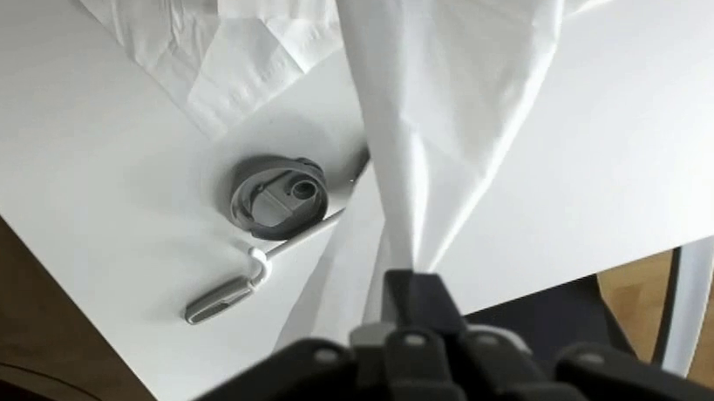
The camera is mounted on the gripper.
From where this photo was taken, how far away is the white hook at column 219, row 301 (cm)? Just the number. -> 62.6
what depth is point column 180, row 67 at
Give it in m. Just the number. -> 0.505
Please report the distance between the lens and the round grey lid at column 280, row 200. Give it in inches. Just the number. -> 22.3
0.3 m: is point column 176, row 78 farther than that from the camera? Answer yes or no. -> yes
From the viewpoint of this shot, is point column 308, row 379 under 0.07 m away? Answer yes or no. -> no
